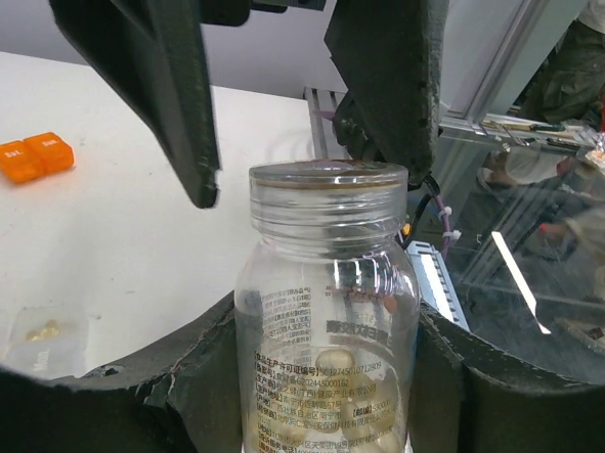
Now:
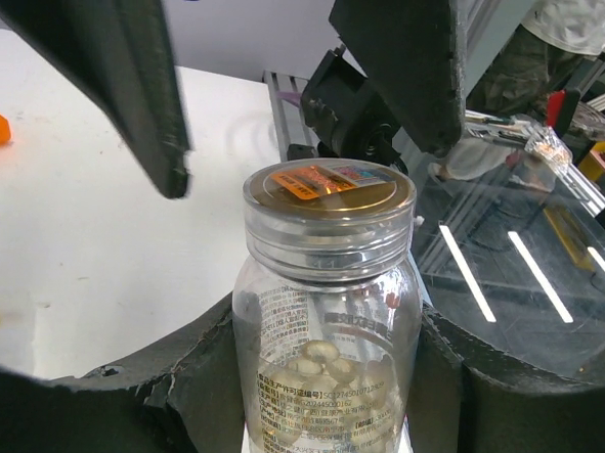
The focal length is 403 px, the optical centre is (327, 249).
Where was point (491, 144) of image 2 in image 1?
[539, 152]
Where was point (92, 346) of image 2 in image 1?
hidden
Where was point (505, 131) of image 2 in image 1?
[554, 138]
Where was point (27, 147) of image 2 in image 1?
[86, 171]
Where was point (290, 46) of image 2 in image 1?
[329, 64]
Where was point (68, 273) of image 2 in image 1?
[117, 287]
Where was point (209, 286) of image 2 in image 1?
hidden
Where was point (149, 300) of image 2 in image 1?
[191, 313]
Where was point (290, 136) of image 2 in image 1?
[328, 151]
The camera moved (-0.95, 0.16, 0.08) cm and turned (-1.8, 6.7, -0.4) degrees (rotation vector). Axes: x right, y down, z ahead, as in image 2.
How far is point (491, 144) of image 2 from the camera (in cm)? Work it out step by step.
Same point in image 1: (539, 152)
Lens distortion: small
With the camera's turn undone = (539, 152) rotated by (1.8, -6.7, 0.4) degrees = (484, 145)
Parallax in x = 484 − 491 = -7 px, too small to triangulate
Depth ≈ 70.7 cm
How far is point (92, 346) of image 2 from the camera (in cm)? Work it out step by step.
Same point in image 1: hidden, so can't triangulate
Depth ≈ 26.0 cm
